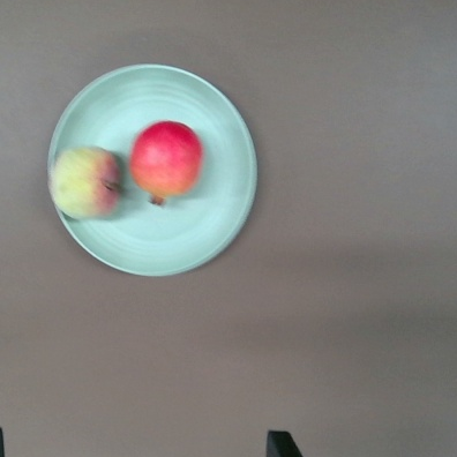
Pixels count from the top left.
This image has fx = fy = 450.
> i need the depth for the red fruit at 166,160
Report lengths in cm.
It's roughly 44.4 centimetres from the lens.
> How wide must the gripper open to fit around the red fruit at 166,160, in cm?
roughly 7.7 centimetres
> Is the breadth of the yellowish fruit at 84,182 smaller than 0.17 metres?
Yes.
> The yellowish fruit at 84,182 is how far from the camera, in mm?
About 474 millimetres from the camera.
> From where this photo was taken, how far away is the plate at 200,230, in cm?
It's roughly 52.2 centimetres from the lens.
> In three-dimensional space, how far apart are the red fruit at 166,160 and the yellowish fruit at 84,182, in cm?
My estimate is 9.3 centimetres.
